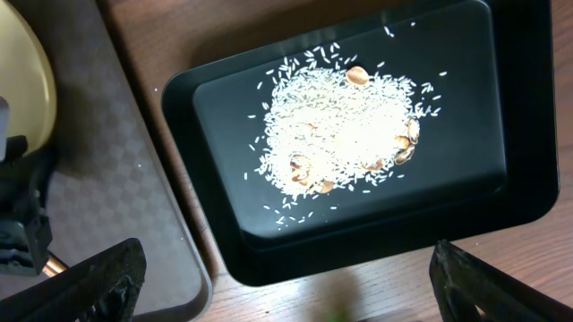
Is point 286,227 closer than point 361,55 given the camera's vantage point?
No

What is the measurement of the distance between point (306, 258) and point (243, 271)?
0.058 m

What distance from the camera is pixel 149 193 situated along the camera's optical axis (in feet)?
0.883

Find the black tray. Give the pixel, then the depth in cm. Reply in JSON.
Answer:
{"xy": [448, 107], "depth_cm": 24.1}

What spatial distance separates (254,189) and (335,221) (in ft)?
0.267

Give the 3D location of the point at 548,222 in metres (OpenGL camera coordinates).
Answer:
(0.247, -0.058, -0.268)

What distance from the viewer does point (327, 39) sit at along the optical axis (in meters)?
0.226

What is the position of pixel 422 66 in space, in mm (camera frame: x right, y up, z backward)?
(111, 75, -232)

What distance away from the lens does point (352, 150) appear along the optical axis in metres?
0.252

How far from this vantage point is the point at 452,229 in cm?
24.3

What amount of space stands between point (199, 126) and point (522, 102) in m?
0.260

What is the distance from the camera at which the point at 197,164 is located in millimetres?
236

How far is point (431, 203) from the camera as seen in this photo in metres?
0.266

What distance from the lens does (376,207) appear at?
10.54 inches

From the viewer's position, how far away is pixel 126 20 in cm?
23.1

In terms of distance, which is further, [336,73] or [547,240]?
[547,240]

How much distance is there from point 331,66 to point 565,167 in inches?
8.89
